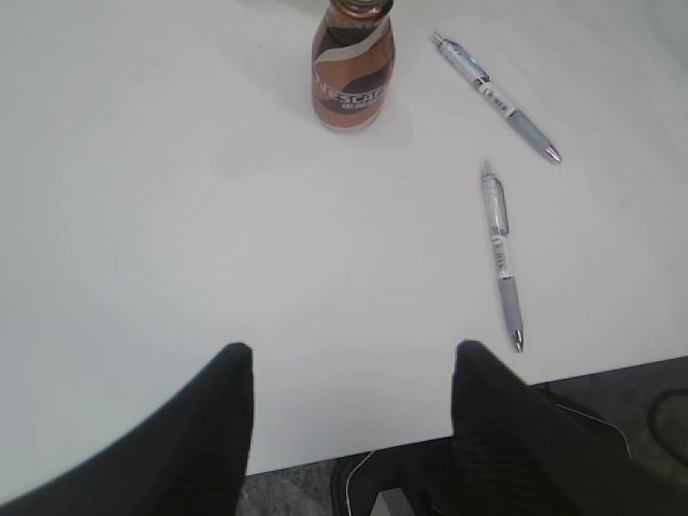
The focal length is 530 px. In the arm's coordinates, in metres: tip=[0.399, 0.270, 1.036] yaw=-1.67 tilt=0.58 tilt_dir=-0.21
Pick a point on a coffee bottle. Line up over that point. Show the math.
Coffee bottle: at (355, 40)
Where the gripper would land: (322, 361)
Offset right in the image ≈ 0.012 m
Offset up in the image ≈ 0.188 m
Image right, in the arm's axes = (cos(yaw), sin(yaw)) = (cos(-1.67), sin(-1.67)) = (-0.099, -0.995)
Image up, in the arm's axes = (-sin(yaw), cos(yaw)) = (0.995, -0.099)
Move = offset right * image right + offset up * image up = 0.012 * (-0.099, -0.995) + 0.188 * (0.995, -0.099) = (0.186, -0.031) m
New position = tip + move = (0.399, 0.270) + (0.186, -0.031) = (0.585, 0.239) m
Length of the move = sqrt(0.186^2 + (-0.031)^2) = 0.189 m
Lined up before the move (within 0.02 m)? 0.189 >= 0.02, so no
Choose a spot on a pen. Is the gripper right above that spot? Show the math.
Pen: at (449, 48)
Where the gripper would land: (322, 361)
Offset right in the image ≈ 0.101 m
Offset up in the image ≈ 0.254 m
Image right, in the arm's axes = (cos(yaw), sin(yaw)) = (cos(-1.67), sin(-1.67)) = (-0.099, -0.995)
Image up, in the arm's axes = (-sin(yaw), cos(yaw)) = (0.995, -0.099)
Move = offset right * image right + offset up * image up = 0.101 * (-0.099, -0.995) + 0.254 * (0.995, -0.099) = (0.243, -0.126) m
New position = tip + move = (0.399, 0.270) + (0.243, -0.126) = (0.642, 0.144) m
Length of the move = sqrt(0.243^2 + (-0.126)^2) = 0.274 m
Lined up (within 0.02 m)? 0.274 >= 0.02, so no
